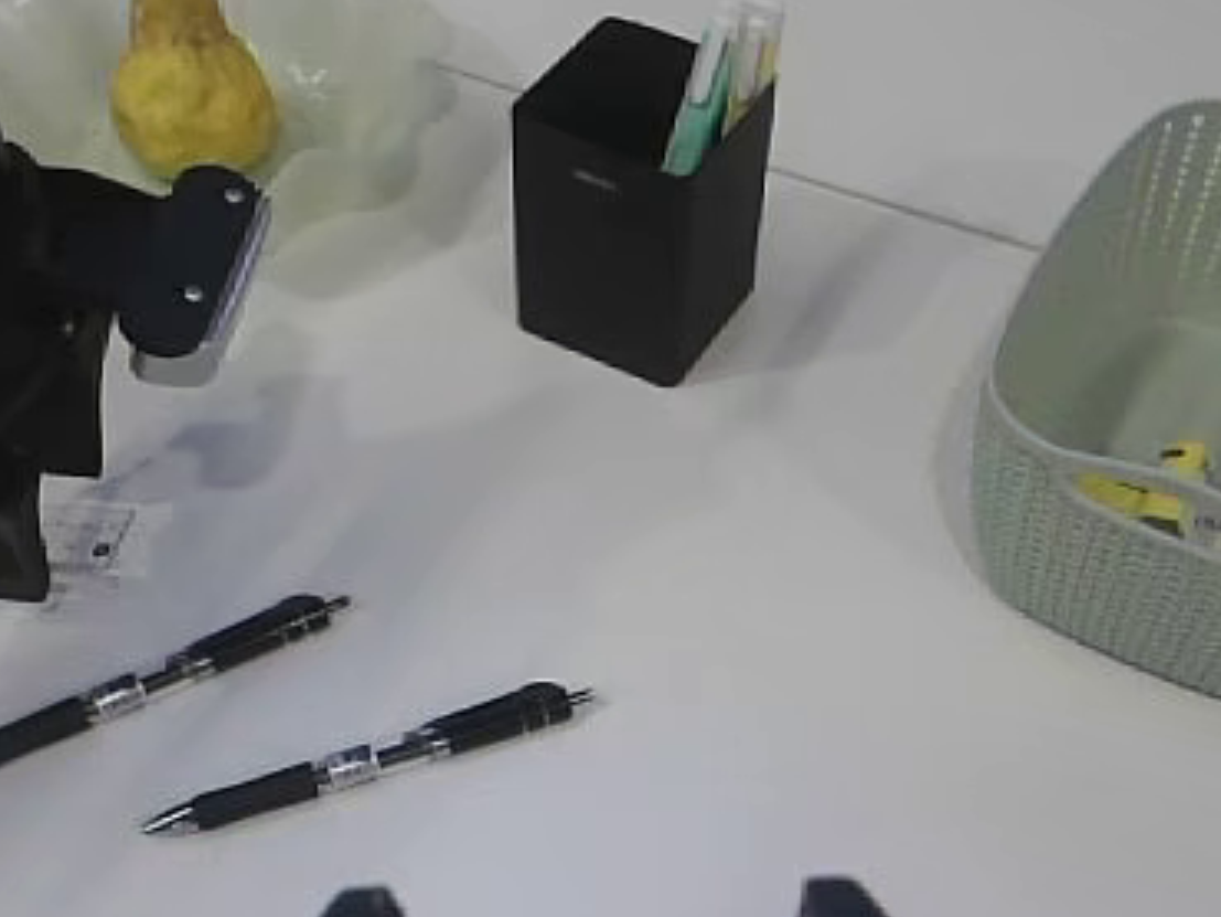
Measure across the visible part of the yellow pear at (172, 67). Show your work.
Actual size ≈ 5.7 cm
Edge pixels: (113, 101), (232, 35)
Apparent size = √((232 − 113)² + (101 − 35)²) = 136 px
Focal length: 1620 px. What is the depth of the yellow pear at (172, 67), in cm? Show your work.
Depth = focal length × actual size ÷ apparent size = 1620 × 5.7 ÷ 136 = 67.9 cm
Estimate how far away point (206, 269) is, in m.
0.458
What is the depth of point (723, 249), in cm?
61.8
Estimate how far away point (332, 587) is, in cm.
57.3
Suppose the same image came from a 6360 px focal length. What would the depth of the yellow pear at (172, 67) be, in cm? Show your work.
Depth = focal length × actual size ÷ apparent size = 6360 × 5.7 ÷ 136 = 266.6 cm
